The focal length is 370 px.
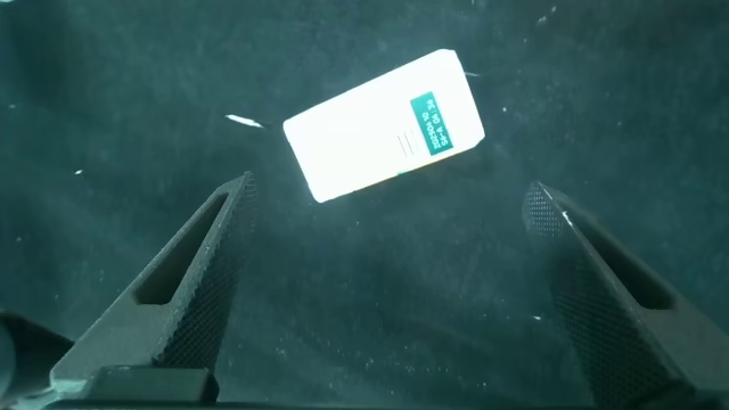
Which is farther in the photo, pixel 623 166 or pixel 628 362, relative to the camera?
pixel 623 166

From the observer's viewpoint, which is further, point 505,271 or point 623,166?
point 505,271

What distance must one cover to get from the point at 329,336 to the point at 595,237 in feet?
0.596

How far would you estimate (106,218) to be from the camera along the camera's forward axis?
259 mm

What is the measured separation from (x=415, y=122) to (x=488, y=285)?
0.348 ft

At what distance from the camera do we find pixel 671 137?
16.4cm

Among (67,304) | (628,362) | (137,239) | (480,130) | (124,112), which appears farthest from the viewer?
(67,304)

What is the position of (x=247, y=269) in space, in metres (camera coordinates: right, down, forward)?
(-0.075, 0.039, 0.242)

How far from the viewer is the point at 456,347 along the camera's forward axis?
8.67 inches

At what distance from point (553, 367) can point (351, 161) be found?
0.542 ft

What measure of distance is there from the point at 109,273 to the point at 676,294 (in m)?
0.322

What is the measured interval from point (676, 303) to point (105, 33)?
0.955 feet

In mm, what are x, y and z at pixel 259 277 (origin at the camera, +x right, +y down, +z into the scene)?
(-67, 44, 240)

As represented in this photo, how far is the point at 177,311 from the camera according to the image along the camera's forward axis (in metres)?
0.077

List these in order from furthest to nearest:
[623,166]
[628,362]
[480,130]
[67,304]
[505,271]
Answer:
[67,304], [505,271], [623,166], [480,130], [628,362]

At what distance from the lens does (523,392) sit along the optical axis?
217 mm

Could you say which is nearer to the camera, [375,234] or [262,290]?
[375,234]

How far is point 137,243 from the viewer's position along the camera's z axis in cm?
25.8

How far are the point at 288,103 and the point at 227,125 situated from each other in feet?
0.139

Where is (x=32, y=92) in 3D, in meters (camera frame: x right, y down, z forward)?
(-0.221, -0.078, 0.245)

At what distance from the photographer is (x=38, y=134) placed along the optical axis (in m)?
0.253

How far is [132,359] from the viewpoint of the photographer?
6.7 cm

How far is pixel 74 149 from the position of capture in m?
0.249
